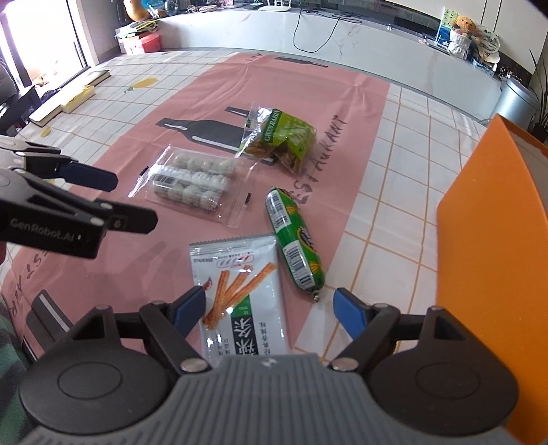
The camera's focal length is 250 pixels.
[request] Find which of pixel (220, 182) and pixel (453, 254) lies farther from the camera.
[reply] pixel (220, 182)
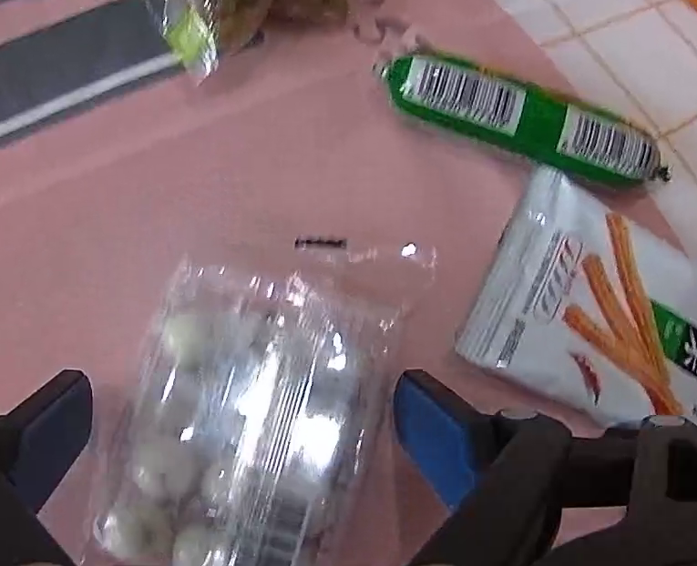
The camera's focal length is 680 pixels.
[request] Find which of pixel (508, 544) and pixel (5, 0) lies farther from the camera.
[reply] pixel (5, 0)
